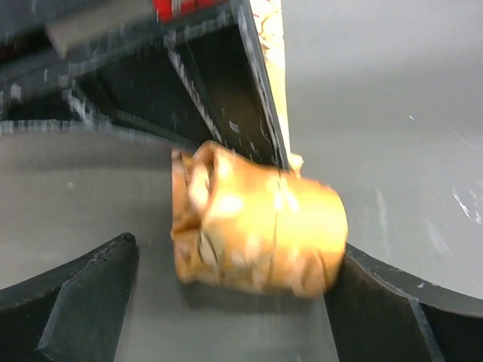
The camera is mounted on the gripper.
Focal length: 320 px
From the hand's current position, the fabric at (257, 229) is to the right.
